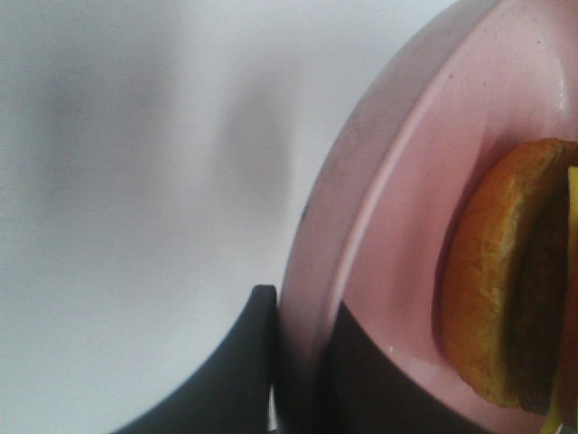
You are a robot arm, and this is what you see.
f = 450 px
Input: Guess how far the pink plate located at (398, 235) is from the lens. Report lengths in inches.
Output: The camera is 5.3 in from the pink plate located at (398, 235).
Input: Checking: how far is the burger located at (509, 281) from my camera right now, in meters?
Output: Somewhere near 0.140 m.
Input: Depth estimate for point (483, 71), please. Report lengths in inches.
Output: Approximately 5.2 in.
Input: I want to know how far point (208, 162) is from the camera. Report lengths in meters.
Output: 0.213 m.
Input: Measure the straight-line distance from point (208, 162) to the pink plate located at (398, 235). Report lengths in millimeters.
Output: ~110 mm
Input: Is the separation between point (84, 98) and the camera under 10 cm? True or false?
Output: False
